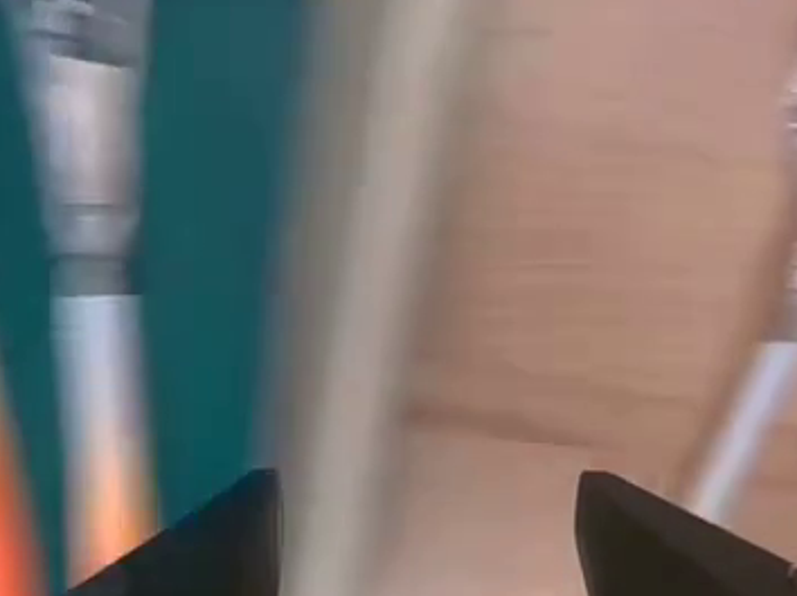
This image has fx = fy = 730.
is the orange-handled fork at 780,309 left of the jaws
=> No
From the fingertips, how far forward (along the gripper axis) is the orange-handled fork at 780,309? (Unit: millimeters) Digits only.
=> 35
